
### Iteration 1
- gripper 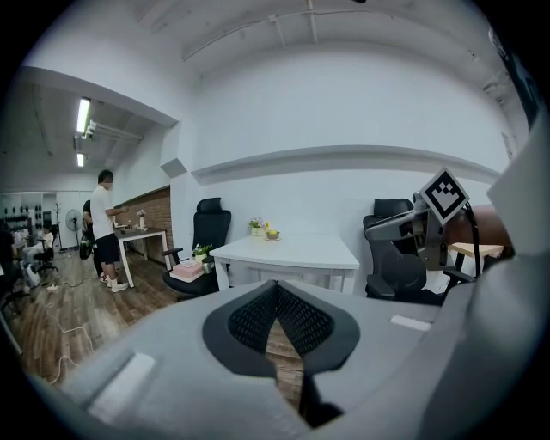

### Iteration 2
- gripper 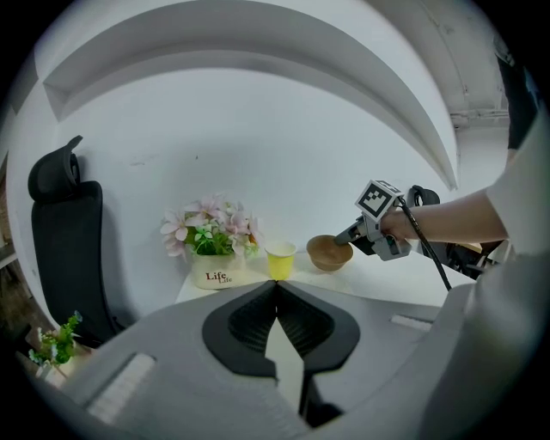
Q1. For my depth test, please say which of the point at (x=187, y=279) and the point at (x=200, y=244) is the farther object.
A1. The point at (x=187, y=279).

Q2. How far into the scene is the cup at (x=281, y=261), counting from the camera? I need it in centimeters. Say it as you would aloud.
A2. Twenty-seven centimetres.

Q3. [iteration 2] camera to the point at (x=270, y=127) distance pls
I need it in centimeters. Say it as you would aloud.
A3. Thirty-one centimetres.

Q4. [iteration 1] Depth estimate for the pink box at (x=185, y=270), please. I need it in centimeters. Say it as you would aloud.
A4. Ninety-four centimetres.

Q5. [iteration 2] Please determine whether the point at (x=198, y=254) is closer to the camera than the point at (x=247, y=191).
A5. Yes.

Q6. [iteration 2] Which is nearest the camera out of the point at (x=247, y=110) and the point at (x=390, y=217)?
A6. The point at (x=390, y=217).

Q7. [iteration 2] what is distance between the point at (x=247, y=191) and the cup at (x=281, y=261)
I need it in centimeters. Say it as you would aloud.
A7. Twenty centimetres.

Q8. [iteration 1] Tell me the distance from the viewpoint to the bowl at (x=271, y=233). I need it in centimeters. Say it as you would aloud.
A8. Ninety-eight centimetres.

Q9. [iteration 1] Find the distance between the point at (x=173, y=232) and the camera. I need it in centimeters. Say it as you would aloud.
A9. One hundred forty-six centimetres.

